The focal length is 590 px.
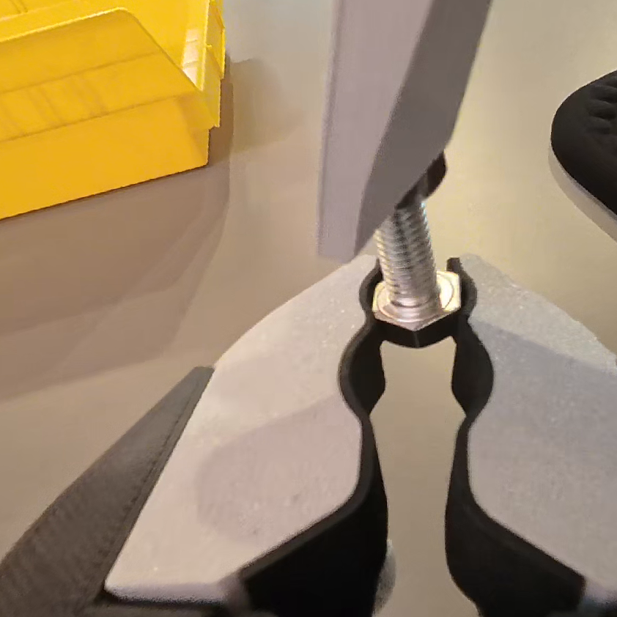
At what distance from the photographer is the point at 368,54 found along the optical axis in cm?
6.2

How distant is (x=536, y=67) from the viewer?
1.203 feet

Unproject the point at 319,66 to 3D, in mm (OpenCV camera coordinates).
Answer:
(12, -180, 444)

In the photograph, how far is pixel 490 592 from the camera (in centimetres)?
6.9

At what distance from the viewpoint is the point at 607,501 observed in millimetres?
66

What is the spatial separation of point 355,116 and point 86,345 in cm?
28.0

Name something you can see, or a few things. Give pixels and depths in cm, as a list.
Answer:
- silver hex nut (419, 306): 10.5 cm
- threaded steel bolt (401, 256): 10.1 cm

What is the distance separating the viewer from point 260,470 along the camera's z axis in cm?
7.8

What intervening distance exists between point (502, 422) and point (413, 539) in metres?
0.141

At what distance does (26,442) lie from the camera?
291 mm

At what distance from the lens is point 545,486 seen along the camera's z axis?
2.73 inches

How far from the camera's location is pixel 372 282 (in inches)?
4.53

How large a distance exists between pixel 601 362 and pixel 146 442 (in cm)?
6.9

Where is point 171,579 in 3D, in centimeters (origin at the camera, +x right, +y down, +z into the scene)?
(-1.4, 2.9, 6.7)
